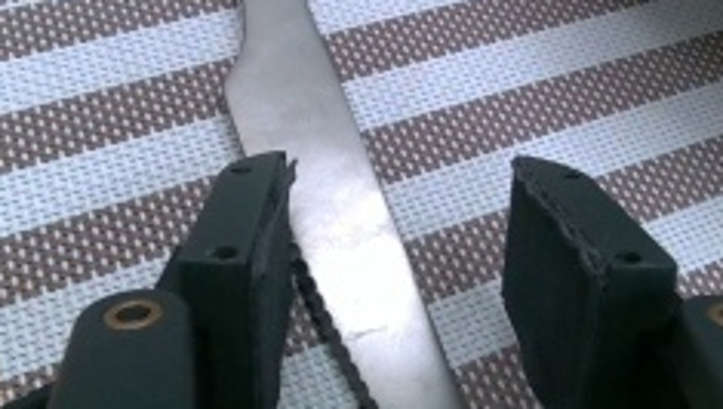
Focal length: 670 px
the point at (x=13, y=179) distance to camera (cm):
11.0
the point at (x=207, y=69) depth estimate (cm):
12.4
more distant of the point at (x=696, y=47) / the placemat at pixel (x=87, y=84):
point at (x=696, y=47)
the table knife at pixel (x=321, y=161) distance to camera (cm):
11.8
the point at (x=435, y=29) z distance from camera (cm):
13.6
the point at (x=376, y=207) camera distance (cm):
11.6
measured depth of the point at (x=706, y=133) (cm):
13.4
